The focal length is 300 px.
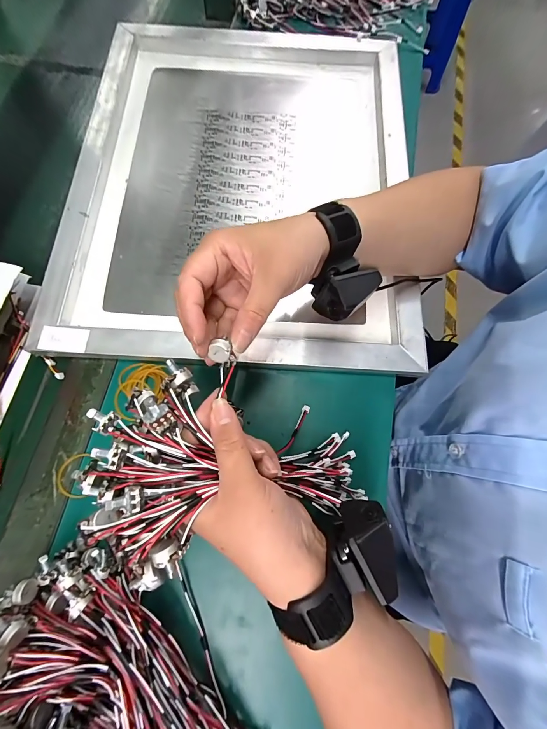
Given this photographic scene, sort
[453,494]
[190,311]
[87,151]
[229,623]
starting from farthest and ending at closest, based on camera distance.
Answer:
[87,151] > [229,623] > [453,494] > [190,311]

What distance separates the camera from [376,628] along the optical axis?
200mm

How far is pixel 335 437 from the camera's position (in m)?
0.31

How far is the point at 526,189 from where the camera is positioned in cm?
25.0

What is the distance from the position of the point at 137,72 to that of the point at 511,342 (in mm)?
625

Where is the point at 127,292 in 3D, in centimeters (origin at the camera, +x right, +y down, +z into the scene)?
(-17.2, -8.4, 34.8)

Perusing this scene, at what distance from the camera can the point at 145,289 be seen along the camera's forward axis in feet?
1.15

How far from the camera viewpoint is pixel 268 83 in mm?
448

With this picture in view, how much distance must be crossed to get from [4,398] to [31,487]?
0.334 ft

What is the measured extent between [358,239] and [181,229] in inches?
9.28

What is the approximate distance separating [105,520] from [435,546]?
241mm

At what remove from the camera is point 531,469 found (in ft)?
0.63

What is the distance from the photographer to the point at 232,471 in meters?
0.18

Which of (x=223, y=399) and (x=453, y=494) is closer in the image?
(x=223, y=399)

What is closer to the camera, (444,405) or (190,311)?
(190,311)

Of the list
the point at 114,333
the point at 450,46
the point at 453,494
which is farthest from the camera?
the point at 450,46

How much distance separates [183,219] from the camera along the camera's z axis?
38.2cm

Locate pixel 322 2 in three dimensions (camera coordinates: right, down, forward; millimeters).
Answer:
(74, -562, 477)

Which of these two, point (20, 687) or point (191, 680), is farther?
point (191, 680)

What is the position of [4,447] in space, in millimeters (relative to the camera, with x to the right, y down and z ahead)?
(-278, 86, 303)

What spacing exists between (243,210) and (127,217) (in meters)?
0.15

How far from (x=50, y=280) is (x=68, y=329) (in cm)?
6.9

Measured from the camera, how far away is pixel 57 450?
29.8cm
